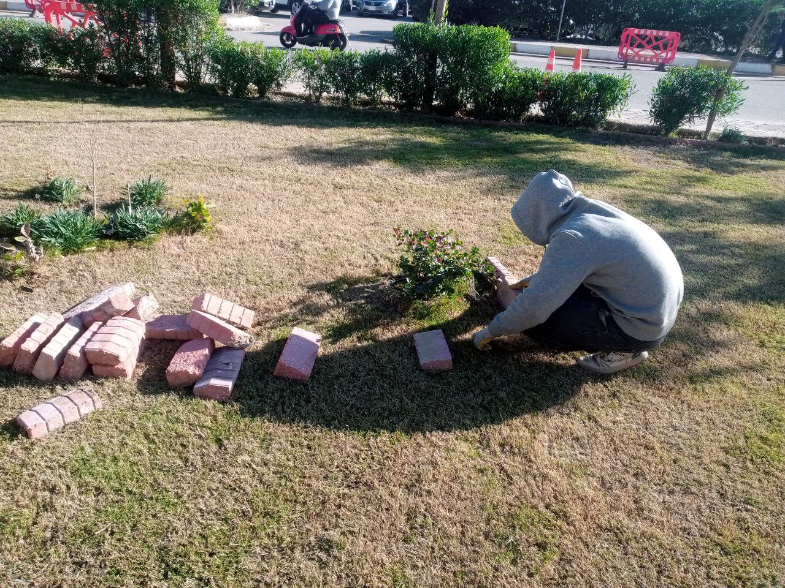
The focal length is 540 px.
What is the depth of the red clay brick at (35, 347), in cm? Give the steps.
Edges: (56, 312), (17, 372)
Real span: about 41.5 cm
Span in pixels = sqrt((56 - 17)^2 + (372 - 312)^2) = 72 px
Depth = focal length * real span / span in pixels = 540 * 41.5 / 72 = 311.2 cm
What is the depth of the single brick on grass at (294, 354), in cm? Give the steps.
Edges: (306, 330), (289, 378)
Real span: about 32.0 cm
Span in pixels = sqrt((306 - 289)^2 + (378 - 330)^2) = 51 px
Depth = focal length * real span / span in pixels = 540 * 32.0 / 51 = 338.8 cm
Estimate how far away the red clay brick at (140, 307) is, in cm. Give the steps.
Edges: (152, 294), (133, 318)
Real span: about 20.7 cm
Span in pixels = sqrt((152 - 133)^2 + (318 - 294)^2) = 31 px
Depth = focal length * real span / span in pixels = 540 * 20.7 / 31 = 360.6 cm
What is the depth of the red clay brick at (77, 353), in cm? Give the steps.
Edges: (94, 322), (69, 381)
Real span: about 37.4 cm
Span in pixels = sqrt((94 - 69)^2 + (381 - 322)^2) = 64 px
Depth = focal length * real span / span in pixels = 540 * 37.4 / 64 = 315.6 cm
